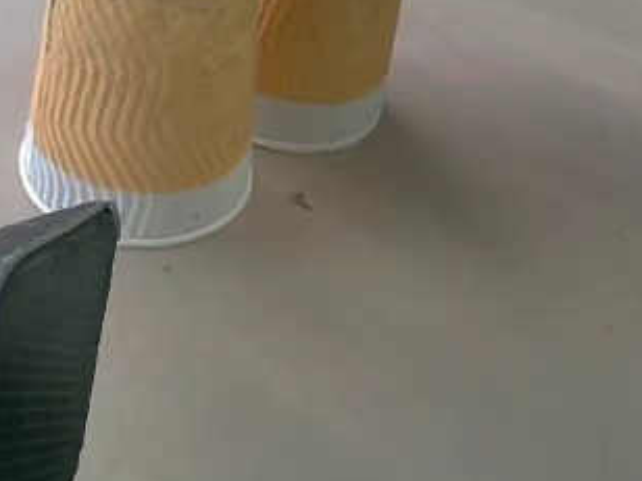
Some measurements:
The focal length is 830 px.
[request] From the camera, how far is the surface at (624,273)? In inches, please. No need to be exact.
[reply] 11in
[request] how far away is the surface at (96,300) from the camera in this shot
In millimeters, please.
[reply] 95mm
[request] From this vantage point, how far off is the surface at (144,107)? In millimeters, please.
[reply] 208mm
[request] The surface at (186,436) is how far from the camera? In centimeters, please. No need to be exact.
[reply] 19cm
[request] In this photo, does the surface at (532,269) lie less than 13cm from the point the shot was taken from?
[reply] no
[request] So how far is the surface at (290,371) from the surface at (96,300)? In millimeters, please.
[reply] 118mm
